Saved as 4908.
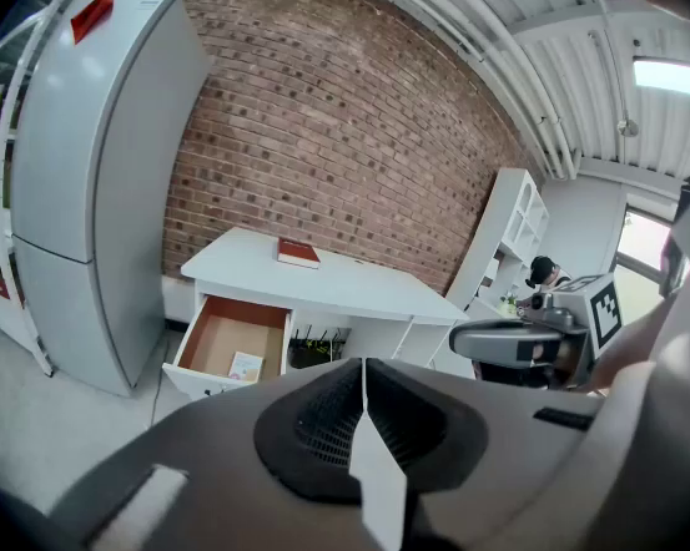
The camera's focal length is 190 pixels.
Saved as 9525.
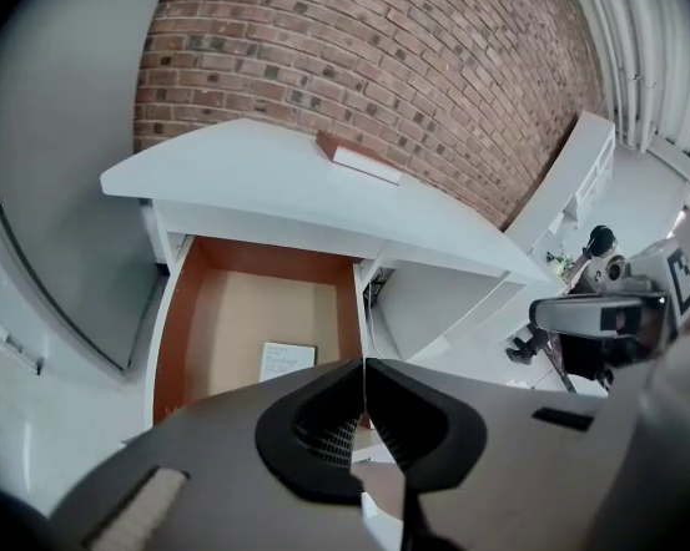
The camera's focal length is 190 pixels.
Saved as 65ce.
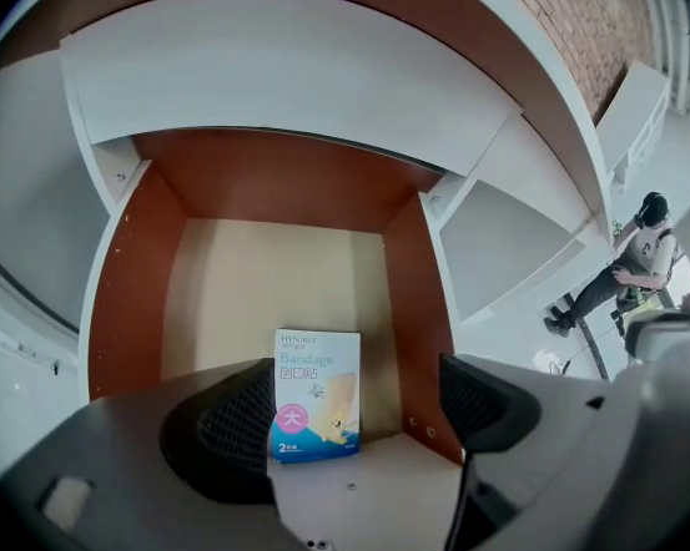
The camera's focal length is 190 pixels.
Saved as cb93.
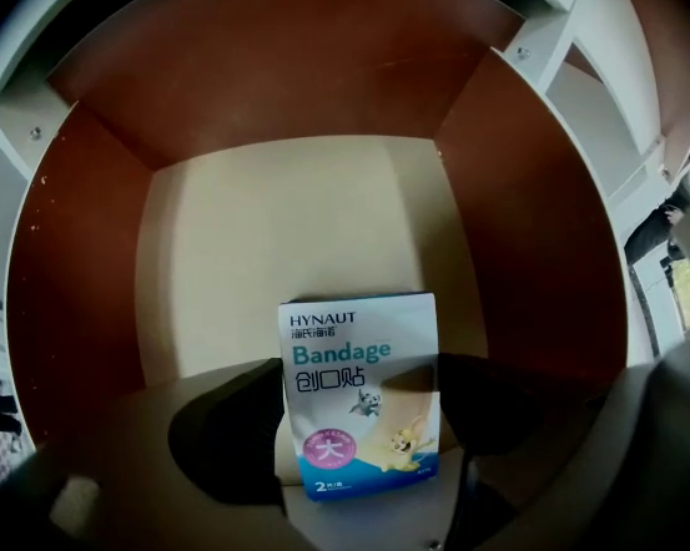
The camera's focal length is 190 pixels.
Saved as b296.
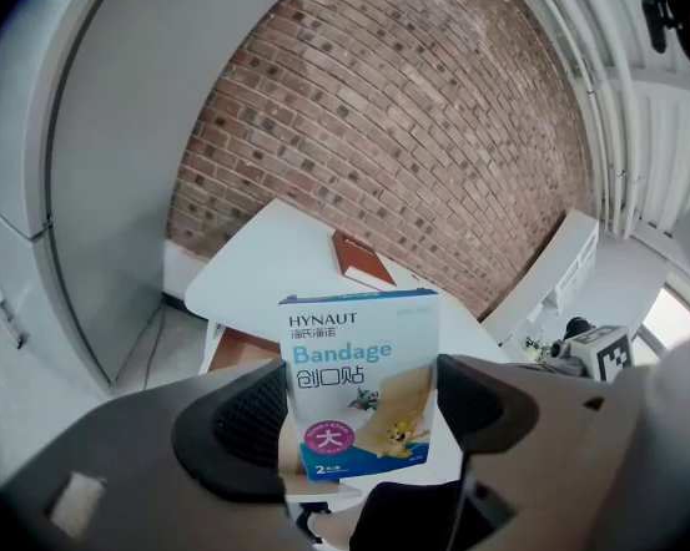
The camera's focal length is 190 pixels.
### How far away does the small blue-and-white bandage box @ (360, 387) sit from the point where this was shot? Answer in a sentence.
The camera sees the small blue-and-white bandage box @ (360, 387) at a depth of 0.098 meters.

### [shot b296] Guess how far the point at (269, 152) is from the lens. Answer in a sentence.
The depth of the point at (269, 152) is 0.601 meters.

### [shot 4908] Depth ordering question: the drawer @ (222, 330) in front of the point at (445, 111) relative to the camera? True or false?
true

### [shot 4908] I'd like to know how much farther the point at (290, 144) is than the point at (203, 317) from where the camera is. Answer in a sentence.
Compared with the point at (203, 317), the point at (290, 144) is farther from the lens by 0.298 meters.

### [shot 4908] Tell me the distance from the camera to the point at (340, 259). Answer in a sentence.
Seen from the camera, the point at (340, 259) lies at a depth of 1.077 meters.

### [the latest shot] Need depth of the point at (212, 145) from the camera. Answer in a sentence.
The depth of the point at (212, 145) is 0.542 meters.

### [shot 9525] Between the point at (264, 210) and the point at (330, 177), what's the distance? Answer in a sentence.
In the real scene, the point at (264, 210) and the point at (330, 177) are separated by 0.153 meters, point to point.

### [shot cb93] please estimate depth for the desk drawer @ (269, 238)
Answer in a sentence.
The camera is separated from the desk drawer @ (269, 238) by 0.122 meters.

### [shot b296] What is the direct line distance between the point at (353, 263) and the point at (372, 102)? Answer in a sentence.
Going straight from the point at (353, 263) to the point at (372, 102) covers 0.616 meters.

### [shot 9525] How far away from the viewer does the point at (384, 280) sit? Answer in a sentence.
The range from the camera to the point at (384, 280) is 1.145 meters.

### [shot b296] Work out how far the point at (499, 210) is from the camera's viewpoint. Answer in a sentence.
From where the picture was taken, the point at (499, 210) is about 0.870 meters away.

